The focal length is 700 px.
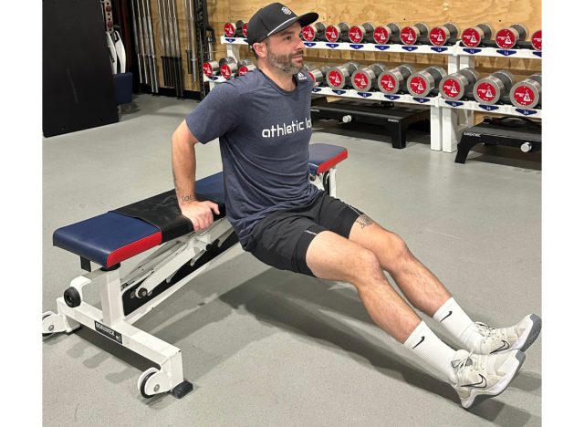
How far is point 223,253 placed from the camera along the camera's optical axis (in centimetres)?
281

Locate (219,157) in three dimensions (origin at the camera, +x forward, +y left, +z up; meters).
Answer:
(5.07, 0.53, 0.41)

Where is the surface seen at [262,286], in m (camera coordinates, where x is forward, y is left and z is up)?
(3.01, 0.13, -0.32)

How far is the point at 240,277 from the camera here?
311 cm

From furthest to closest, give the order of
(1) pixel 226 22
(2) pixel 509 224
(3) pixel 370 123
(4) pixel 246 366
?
1. (1) pixel 226 22
2. (3) pixel 370 123
3. (2) pixel 509 224
4. (4) pixel 246 366

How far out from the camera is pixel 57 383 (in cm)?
237

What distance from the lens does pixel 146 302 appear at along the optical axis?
2.55 metres

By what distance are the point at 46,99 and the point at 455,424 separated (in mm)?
4909

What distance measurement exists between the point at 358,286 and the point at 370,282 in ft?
0.16

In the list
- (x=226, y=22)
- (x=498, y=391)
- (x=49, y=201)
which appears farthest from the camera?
(x=226, y=22)

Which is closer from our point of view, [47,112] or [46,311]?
[46,311]

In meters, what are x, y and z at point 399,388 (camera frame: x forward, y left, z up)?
(2.25, -0.34, -0.56)

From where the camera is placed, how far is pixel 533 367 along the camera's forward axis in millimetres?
2326

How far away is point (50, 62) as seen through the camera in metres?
5.91

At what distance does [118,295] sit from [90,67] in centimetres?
423

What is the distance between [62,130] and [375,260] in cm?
457

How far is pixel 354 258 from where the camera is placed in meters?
2.17

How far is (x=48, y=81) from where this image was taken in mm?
5941

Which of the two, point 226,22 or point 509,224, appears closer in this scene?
point 509,224

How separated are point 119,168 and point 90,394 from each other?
2.83m

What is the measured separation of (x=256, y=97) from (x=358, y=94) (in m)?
2.99

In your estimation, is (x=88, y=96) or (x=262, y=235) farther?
(x=88, y=96)

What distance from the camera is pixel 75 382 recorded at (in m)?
2.38
